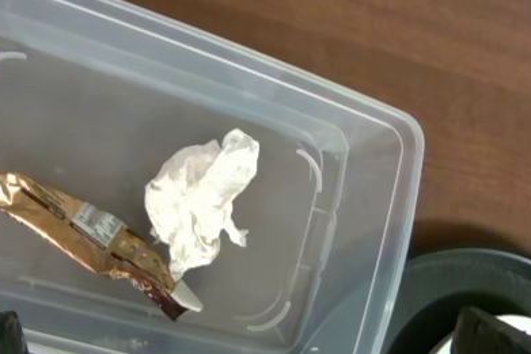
<question>Align with the gold-brown wrapper at [80, 228]: left or right?</question>
<answer>Left</answer>
<question>Need the left-right offset of the white napkin at [204, 177] wrt the fingertips.</question>
<answer>26 mm to the left</answer>
<question>How far forward is the gold-brown wrapper at [80, 228], measured from the fingertips along where the gripper points?</question>
<answer>181 mm</answer>
<question>Tell me how far into the scene the white napkin at [204, 177] sits, measured from the camera.</question>
<answer>301 mm</answer>
